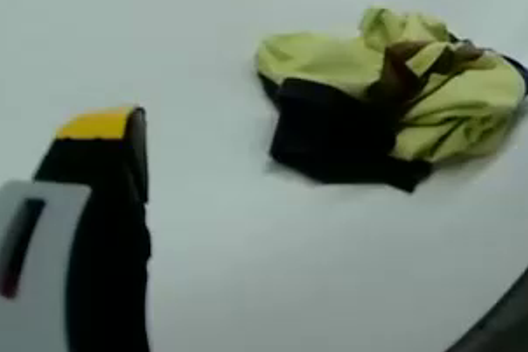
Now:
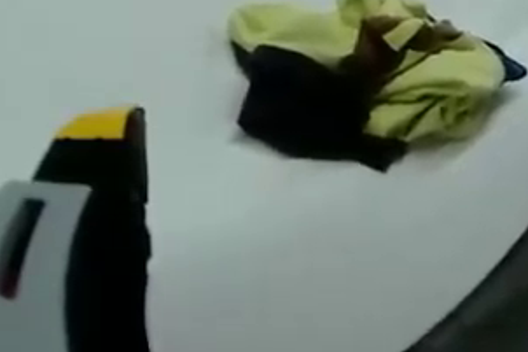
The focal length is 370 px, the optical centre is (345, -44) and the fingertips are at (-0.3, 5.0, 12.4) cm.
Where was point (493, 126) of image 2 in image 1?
[515, 141]
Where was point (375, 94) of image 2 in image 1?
[400, 119]
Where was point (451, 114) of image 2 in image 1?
[475, 133]
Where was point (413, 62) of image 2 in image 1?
[436, 85]
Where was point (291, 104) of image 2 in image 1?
[320, 133]
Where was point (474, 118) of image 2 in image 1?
[497, 134]
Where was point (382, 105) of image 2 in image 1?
[407, 129]
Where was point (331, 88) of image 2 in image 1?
[358, 116]
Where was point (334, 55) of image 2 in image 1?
[361, 83]
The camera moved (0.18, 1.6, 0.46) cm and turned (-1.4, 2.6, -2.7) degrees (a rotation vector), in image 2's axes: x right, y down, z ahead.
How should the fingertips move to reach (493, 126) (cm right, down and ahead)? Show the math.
In image 1: (515, 141)
Lens distortion: too large to triangulate
Depth by eye ≈ 29.1 cm
Right of the camera ≈ 13.5 cm
Down from the camera ≈ 15.5 cm
From the fingertips = (right, down, depth) - fingertips = (13.5, 15.5, 29.1) - (-0.3, 5.0, 12.4) = (13.8, 10.5, 16.7) cm
Between the fingers? no
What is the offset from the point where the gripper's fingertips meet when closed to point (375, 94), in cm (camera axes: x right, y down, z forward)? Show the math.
In image 1: (400, 119)
Lens distortion: too large to triangulate
Depth by eye ≈ 24.1 cm
Right of the camera ≈ 2.0 cm
Down from the camera ≈ 9.5 cm
From the fingertips = (right, down, depth) - fingertips = (2.0, 9.5, 24.1) - (-0.3, 5.0, 12.4) = (2.3, 4.5, 11.7) cm
Between the fingers? no
